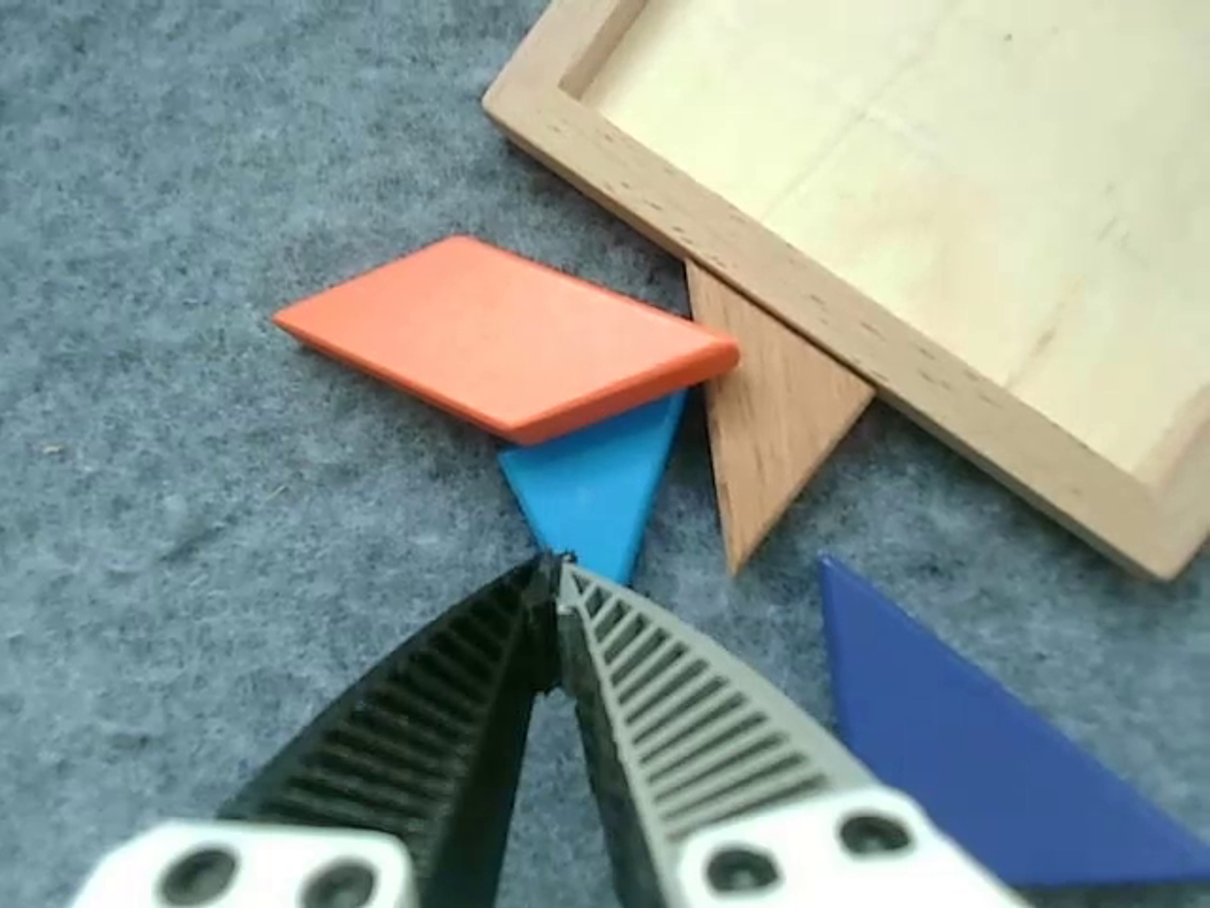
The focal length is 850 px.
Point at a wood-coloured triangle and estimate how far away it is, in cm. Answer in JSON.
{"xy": [776, 405], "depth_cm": 12.0}
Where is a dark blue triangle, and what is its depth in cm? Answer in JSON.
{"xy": [944, 731], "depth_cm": 11.4}
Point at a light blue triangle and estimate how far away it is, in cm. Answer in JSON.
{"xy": [596, 483], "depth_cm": 12.4}
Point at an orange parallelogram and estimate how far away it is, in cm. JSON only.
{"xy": [501, 337], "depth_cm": 12.2}
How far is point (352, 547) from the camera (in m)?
0.139
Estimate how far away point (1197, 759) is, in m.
0.118
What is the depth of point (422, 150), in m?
0.141
